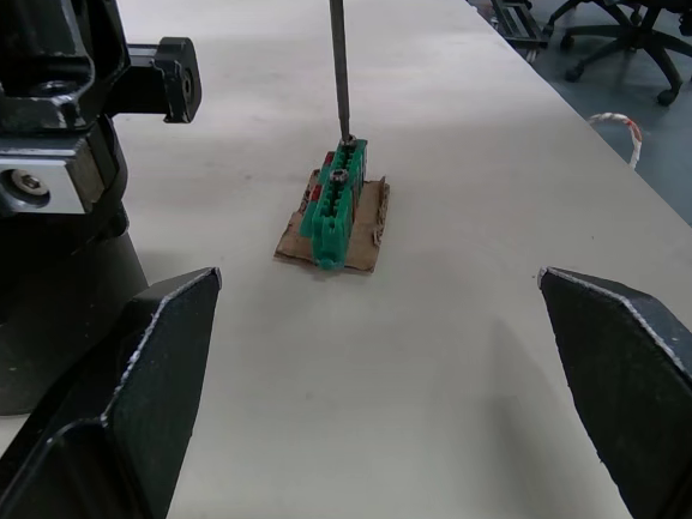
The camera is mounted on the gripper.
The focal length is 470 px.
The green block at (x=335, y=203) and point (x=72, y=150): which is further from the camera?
I'd go with the green block at (x=335, y=203).
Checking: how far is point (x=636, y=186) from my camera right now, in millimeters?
It's about 160 mm away.
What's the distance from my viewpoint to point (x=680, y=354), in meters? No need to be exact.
Around 0.06 m.
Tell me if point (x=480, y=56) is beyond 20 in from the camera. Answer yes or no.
No
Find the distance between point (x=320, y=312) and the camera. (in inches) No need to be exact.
5 in from the camera.
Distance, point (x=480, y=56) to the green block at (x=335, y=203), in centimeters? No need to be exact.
approx 15 cm
